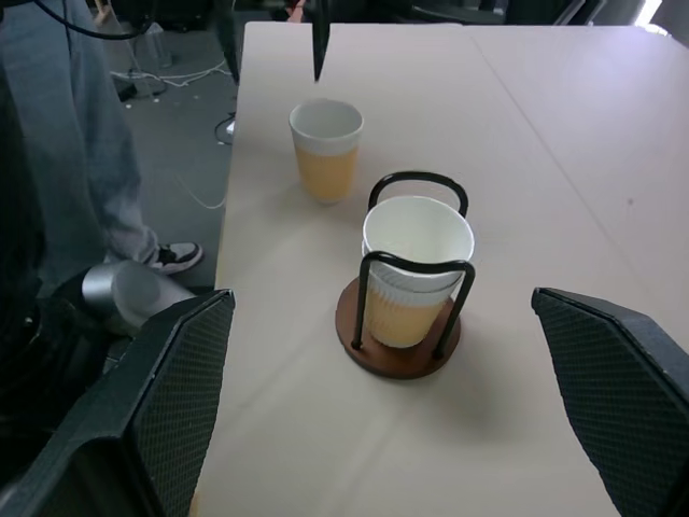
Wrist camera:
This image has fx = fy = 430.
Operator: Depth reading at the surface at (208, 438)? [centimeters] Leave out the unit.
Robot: 8.2
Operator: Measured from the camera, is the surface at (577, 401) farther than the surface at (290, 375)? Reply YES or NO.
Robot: NO
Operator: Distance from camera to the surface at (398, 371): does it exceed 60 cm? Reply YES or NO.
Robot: NO
